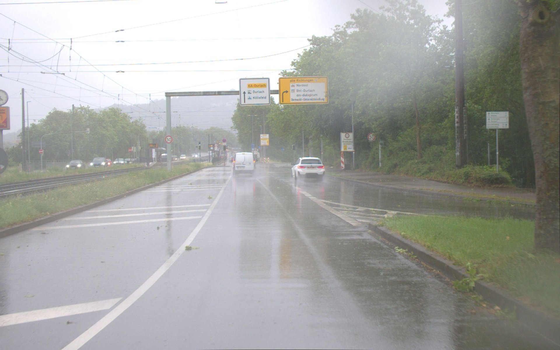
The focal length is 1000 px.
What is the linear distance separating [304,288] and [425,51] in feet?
72.5

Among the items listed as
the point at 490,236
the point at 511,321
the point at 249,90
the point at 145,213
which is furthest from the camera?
the point at 249,90

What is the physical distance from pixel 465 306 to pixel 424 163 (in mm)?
49918

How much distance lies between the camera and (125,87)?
7305cm

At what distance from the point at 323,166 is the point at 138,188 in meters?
21.1

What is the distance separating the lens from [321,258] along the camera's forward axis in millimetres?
74180

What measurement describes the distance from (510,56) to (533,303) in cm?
4448

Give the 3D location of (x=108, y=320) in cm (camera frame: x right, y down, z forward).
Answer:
(-157, 137, 923)

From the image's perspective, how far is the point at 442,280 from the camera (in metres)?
12.4

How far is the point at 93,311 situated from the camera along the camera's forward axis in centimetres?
981

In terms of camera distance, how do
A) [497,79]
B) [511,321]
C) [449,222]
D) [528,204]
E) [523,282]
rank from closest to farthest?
[511,321] < [523,282] < [449,222] < [528,204] < [497,79]

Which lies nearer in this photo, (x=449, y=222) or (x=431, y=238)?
(x=431, y=238)

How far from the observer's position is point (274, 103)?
243 feet

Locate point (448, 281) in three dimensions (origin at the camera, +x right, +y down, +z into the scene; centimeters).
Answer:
(212, 136, 1247)

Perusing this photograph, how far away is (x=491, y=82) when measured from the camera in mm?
57052

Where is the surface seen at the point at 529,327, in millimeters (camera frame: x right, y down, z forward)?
(2298, 1414, 9134)

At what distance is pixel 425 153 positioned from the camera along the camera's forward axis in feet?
208

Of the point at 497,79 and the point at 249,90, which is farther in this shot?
the point at 249,90

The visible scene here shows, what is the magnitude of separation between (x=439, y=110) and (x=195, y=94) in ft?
61.2

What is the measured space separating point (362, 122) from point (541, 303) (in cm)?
6239

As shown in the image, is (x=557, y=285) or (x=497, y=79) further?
(x=497, y=79)

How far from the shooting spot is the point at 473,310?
32.6 ft

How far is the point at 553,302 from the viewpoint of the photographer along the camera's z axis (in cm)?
904
